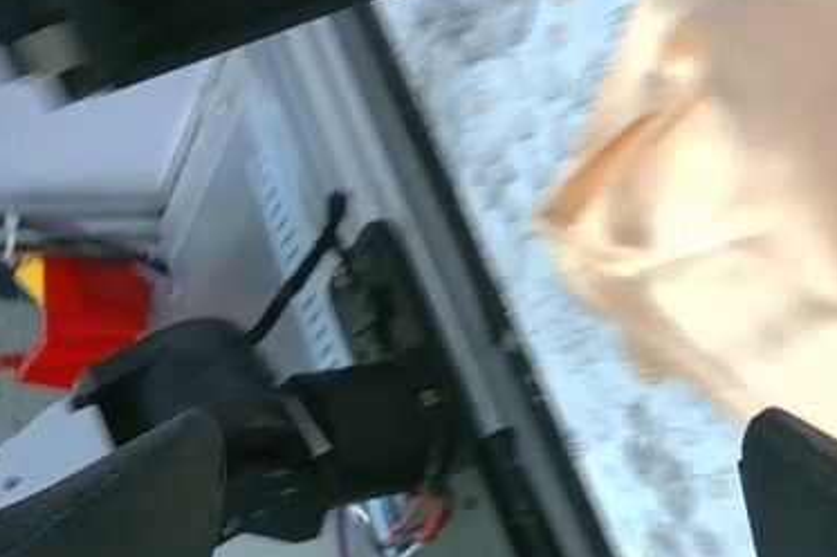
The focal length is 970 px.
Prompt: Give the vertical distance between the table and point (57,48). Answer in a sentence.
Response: It's 20.6 cm up.

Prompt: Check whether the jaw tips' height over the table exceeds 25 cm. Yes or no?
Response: No

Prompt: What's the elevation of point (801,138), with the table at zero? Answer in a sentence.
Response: It's 0.0 cm up.

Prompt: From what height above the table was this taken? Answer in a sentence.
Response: It's 26.0 cm up.

